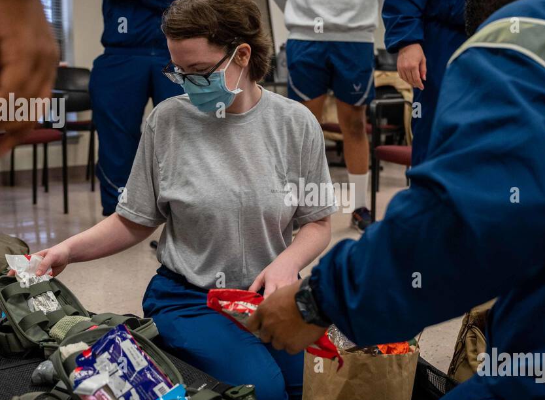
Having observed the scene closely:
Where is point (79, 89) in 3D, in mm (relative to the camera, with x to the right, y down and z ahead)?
(-1558, -894, 6299)

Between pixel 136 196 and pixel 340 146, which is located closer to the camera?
pixel 136 196

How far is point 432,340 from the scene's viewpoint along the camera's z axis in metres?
2.75

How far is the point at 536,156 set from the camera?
892 millimetres

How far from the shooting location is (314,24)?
13.8 ft

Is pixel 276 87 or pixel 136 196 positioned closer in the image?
pixel 136 196

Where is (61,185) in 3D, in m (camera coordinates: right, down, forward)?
(-1.78, -0.12, 6.57)

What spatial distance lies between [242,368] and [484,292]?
0.92m

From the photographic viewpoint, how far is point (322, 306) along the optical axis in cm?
107

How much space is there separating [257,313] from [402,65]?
72.7 inches

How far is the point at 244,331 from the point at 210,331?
0.30 feet

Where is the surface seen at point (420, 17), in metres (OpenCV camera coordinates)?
(0.56, -0.68, 2.85)

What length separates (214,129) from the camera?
1962mm

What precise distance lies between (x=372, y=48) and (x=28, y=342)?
3111 mm

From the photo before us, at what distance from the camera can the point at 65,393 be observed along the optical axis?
4.76 feet

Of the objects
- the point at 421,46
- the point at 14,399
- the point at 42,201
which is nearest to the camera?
the point at 14,399

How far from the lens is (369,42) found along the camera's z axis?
437 cm

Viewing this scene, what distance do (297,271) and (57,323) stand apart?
57 centimetres

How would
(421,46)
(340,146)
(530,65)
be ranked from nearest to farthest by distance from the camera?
(530,65)
(421,46)
(340,146)

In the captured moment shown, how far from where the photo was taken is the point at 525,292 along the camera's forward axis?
3.45 feet

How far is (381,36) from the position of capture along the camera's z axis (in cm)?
1094

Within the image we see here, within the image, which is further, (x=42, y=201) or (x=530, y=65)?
(x=42, y=201)

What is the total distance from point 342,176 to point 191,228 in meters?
5.45
